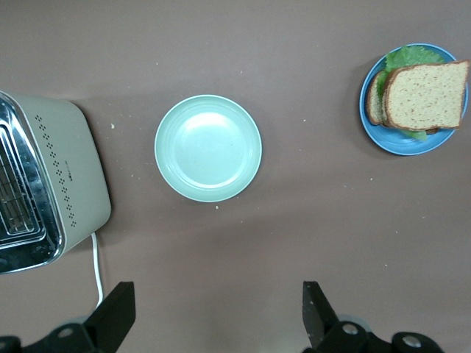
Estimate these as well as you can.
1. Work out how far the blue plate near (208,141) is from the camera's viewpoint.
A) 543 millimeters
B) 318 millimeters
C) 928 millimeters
A
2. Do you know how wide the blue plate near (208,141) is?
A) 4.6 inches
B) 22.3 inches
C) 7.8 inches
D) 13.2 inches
C
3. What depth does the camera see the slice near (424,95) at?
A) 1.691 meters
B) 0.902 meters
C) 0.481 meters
C
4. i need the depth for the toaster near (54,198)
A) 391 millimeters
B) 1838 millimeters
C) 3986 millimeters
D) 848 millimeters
A
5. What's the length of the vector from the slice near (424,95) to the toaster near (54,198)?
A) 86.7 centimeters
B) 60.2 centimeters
B
